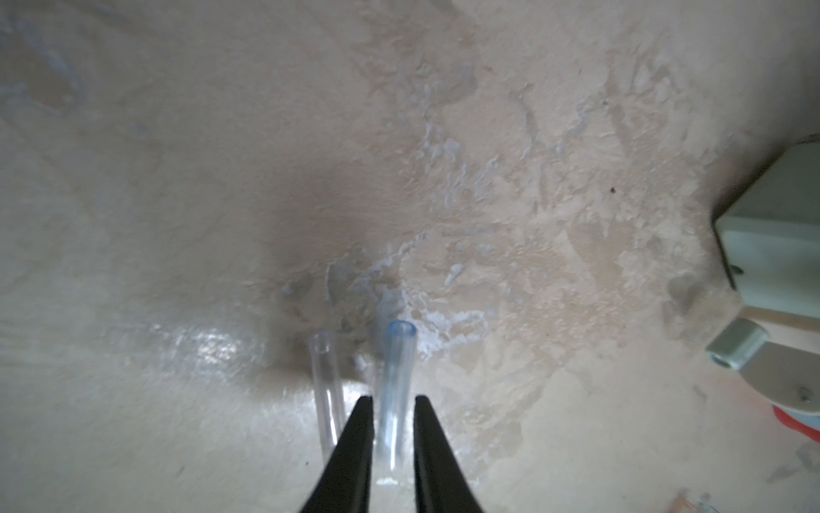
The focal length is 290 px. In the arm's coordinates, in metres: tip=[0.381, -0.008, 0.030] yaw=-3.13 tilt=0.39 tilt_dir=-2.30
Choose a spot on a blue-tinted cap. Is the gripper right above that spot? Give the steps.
Blue-tinted cap: at (397, 368)
Going straight down, the gripper lands at: (388, 388)
Error right in the picture ≈ 0.004 m
Error up in the picture ≈ 0.007 m
Picture right, in the arm's axes = (cos(yaw), sin(yaw)) = (cos(-3.13), sin(-3.13)) = (-1.000, -0.012)
Picture up, in the arm's axes = (-sin(yaw), cos(yaw)) = (0.012, -1.000)
Move = error right × picture right + error up × picture up = 0.004 × (-1.000, -0.012) + 0.007 × (0.012, -1.000) = (-0.004, -0.007) m
New position = tip + move = (0.381, -0.008) + (-0.004, -0.007) = (0.377, -0.015) m
Distance to move = √((-0.004)² + (-0.007)²) = 0.008 m
Lined up (within 0.02 m)? 0.008 < 0.02, so yes
